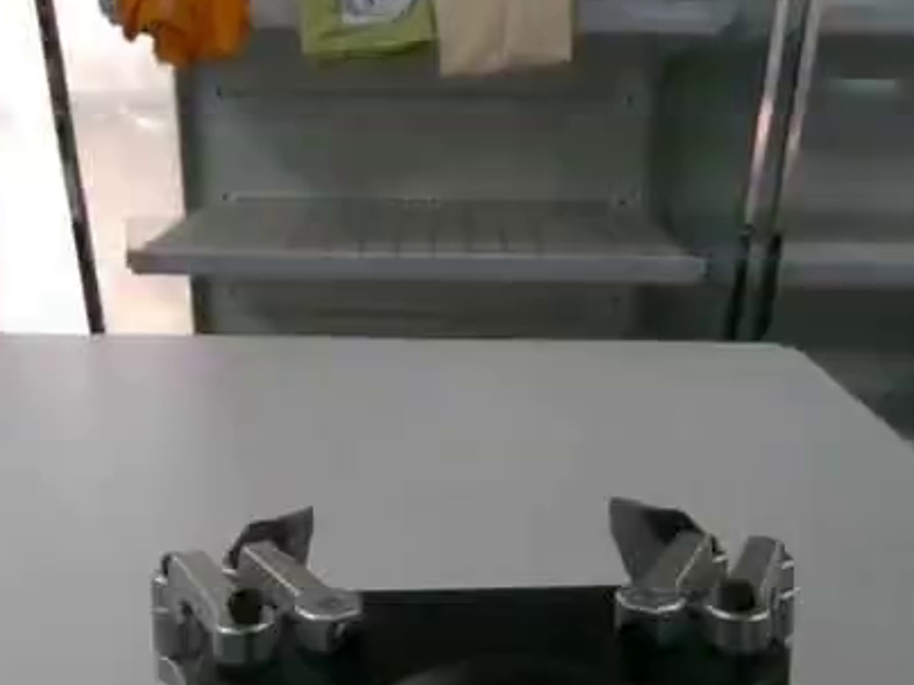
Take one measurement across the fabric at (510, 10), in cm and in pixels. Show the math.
Real size ≈ 19.0 cm
Endpoints: (436, 17), (572, 6)
Apparent size = sqrt((572 - 436)^2 + (17 - 6)^2) = 136 px
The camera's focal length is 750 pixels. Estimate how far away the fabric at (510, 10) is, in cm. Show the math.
Depth = focal length * real size / apparent size = 750 * 19.0 / 136 = 104.8 cm
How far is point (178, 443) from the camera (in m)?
0.472
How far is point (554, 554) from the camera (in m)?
0.370
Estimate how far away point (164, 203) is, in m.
1.736
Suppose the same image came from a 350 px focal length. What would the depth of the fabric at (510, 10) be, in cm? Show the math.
Depth = focal length * real size / apparent size = 350 * 19.0 / 136 = 48.9 cm
